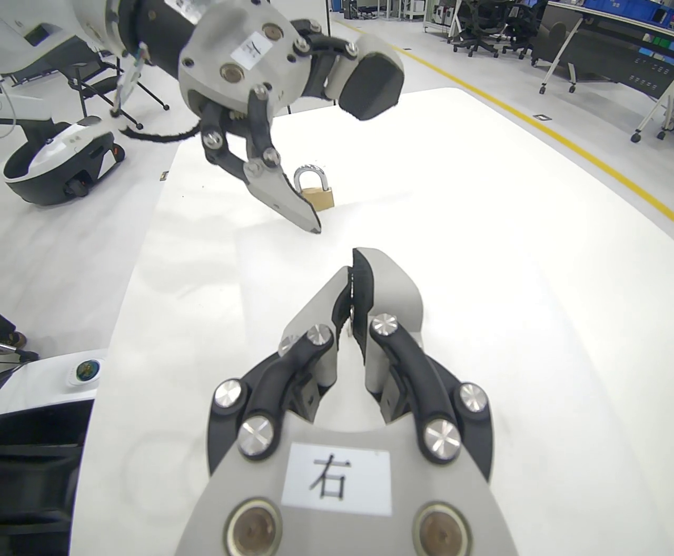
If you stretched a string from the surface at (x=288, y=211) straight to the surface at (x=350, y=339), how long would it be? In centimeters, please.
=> about 11.2 cm
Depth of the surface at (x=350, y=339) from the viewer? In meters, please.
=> about 0.200 m
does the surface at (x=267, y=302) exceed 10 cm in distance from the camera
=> yes
